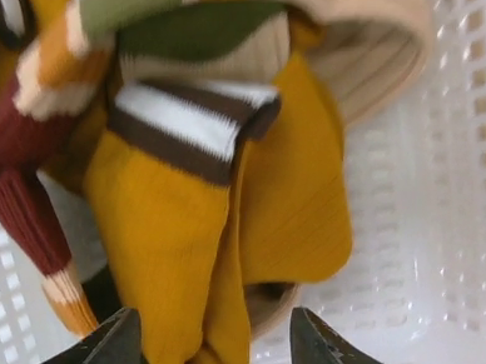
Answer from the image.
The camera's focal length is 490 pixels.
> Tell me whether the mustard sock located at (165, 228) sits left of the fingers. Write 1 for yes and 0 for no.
1
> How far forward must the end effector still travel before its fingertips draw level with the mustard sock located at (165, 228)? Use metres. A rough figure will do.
0.04 m
